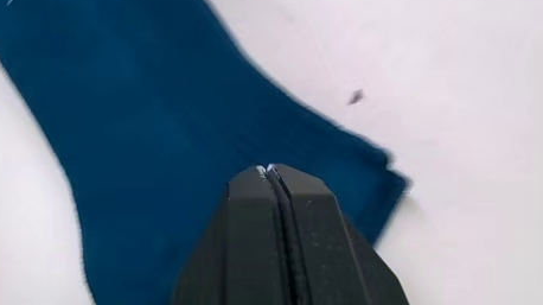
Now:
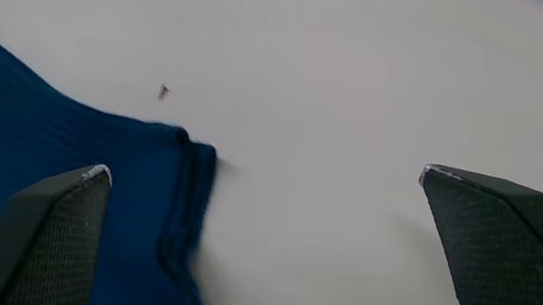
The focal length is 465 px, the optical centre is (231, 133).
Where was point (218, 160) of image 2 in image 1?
[405, 195]
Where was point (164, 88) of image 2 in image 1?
[360, 93]
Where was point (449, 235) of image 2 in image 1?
on the gripper
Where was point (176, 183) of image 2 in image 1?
[362, 205]
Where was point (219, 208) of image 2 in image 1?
[399, 247]
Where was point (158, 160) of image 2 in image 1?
[348, 174]
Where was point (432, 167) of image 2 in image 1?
on the gripper
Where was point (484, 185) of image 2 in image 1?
on the gripper
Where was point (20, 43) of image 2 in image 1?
out of view
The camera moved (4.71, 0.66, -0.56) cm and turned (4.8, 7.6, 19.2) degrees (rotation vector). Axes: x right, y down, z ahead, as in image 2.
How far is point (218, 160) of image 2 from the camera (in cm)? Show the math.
In image 1: (405, 195)
Lens distortion: small
Without the rotation = (405, 195) rotated by (-4.8, -7.6, -19.2) degrees = (356, 182)
Shift in x = 356 - 218 = 138 px
Pixels from centre = 356 - 231 = 125 px
Depth = (focal length * move right - pixels from centre * move ahead) / shift = (465 * 4.71 - 125 * (-0.56)) / 138 = (2190.15 - (-70)) / 138 = 2260.15 / 138 = 16.4 cm
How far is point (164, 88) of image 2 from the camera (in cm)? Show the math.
In image 1: (360, 93)
Lens distortion: small
Without the rotation = (360, 93) rotated by (-4.8, -7.6, -19.2) degrees = (283, 103)
Shift in x = 283 - 164 = 119 px
Pixels from centre = 283 - 231 = 52 px
Depth = (focal length * move right - pixels from centre * move ahead) / shift = (465 * 4.71 - 52 * (-0.56)) / 119 = (2190.15 - (-29.12)) / 119 = 2219.27 / 119 = 18.6 cm
